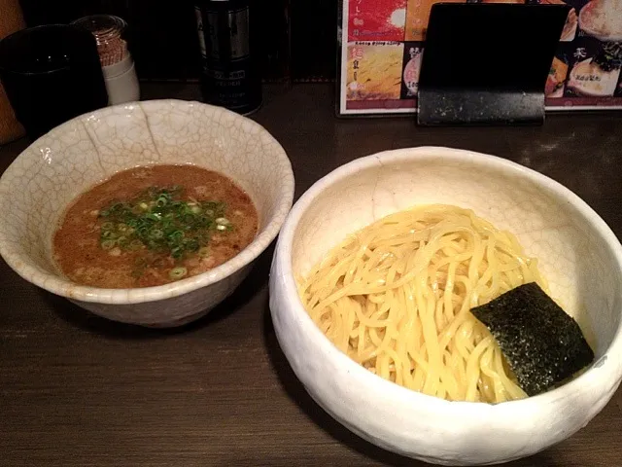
the spice bottle seen at (114,56) depth from viewpoint: 75.1 cm
size winner the green onion garnish seen at (162,223) or the brown dipping sauce: the brown dipping sauce
the yellow ramen noodle width, estimated: 14.2 cm
